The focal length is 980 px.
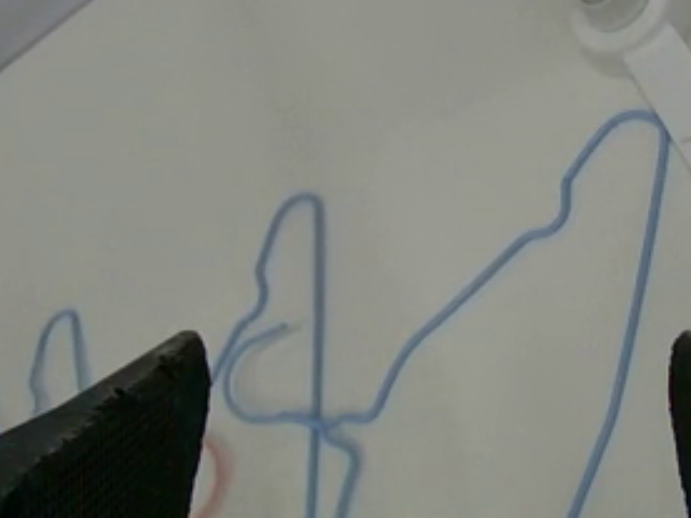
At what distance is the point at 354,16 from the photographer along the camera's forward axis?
2.091ft

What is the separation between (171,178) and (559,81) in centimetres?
29.9

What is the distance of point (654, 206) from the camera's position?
1.483ft

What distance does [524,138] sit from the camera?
0.515 m

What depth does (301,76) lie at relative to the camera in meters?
0.649

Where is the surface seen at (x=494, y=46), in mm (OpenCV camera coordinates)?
(86, -122, 552)

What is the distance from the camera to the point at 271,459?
0.548 m

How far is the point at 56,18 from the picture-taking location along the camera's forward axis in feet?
2.952

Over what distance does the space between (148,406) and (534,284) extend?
0.376 m

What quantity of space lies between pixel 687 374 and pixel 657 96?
34.3 centimetres

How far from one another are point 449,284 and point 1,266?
0.425m

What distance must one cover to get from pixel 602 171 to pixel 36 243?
469 millimetres

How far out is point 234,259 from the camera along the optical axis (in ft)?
2.058

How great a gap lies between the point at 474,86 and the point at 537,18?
5.2 cm

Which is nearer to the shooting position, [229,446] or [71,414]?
[71,414]

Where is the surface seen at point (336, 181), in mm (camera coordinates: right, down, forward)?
(-4, -47, 593)

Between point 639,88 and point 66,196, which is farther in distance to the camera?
point 66,196

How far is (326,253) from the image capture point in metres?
0.577

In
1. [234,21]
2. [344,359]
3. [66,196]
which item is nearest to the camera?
[344,359]

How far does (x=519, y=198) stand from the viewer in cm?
50.3

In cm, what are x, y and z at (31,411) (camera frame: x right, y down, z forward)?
(-21.2, 10.3, 70.1)

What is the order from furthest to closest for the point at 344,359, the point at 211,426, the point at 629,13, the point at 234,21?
the point at 234,21, the point at 211,426, the point at 344,359, the point at 629,13
